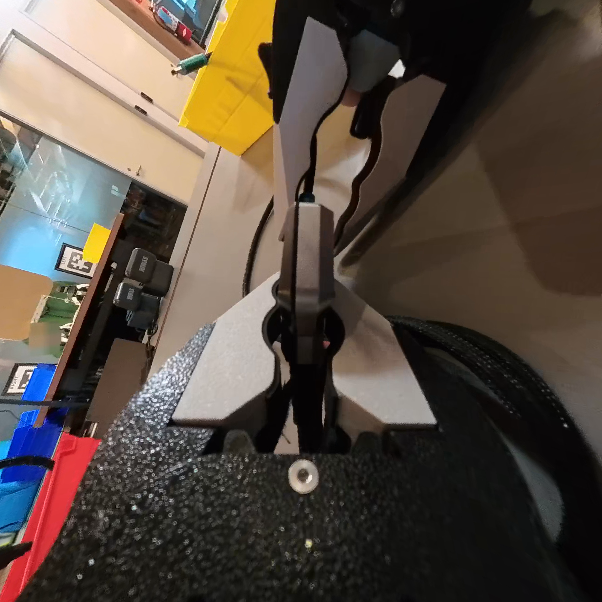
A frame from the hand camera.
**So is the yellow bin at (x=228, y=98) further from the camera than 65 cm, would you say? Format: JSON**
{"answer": false}

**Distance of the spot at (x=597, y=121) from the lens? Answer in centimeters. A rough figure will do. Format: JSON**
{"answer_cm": 9}

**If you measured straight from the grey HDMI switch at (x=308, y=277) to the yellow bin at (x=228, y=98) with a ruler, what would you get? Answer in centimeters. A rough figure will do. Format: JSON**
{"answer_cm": 38}

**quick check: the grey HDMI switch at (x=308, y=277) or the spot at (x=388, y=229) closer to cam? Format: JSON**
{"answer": "grey HDMI switch at (x=308, y=277)"}

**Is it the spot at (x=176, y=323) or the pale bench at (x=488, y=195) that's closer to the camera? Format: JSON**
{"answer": "pale bench at (x=488, y=195)"}

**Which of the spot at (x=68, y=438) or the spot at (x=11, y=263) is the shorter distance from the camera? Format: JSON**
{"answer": "spot at (x=68, y=438)"}

